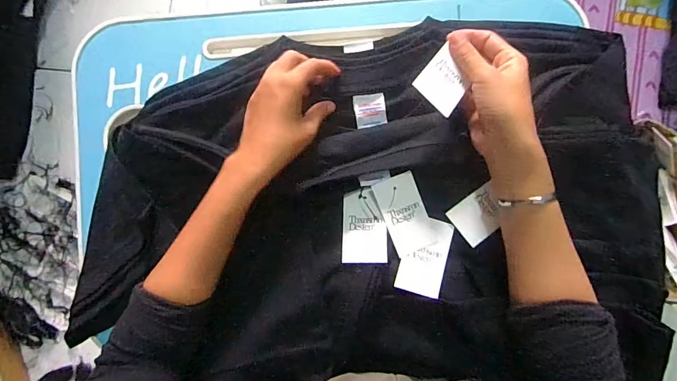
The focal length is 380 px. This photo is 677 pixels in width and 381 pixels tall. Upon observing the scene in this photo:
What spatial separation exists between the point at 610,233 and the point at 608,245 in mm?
13

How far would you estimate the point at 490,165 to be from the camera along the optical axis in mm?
358

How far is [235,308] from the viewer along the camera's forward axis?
0.360 meters

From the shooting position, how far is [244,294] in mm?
365

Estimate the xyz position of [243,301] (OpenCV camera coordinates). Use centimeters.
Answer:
(-9.4, 11.0, 36.4)

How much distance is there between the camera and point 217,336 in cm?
35.0

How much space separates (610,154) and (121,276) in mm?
520

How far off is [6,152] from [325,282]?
70.0 cm

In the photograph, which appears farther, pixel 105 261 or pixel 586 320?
pixel 105 261

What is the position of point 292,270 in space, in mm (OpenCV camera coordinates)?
(-47, 83, 376)

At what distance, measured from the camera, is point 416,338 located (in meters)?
0.371

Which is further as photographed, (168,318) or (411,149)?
(411,149)

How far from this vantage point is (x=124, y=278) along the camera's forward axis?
38.7 cm

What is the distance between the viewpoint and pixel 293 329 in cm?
36.8

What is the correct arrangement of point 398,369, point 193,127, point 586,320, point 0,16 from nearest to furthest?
point 586,320
point 398,369
point 193,127
point 0,16

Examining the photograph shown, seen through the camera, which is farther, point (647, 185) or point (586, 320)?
point (647, 185)

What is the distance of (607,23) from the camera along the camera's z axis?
2.295 ft

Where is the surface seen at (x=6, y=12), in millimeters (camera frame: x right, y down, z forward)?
(-548, -291, 641)

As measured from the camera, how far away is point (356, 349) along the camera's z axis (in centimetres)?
37.0

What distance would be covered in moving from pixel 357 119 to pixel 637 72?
0.595 meters

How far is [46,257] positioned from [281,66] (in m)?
0.591

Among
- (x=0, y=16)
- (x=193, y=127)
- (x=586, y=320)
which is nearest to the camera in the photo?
(x=586, y=320)

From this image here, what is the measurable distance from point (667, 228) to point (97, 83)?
835 millimetres
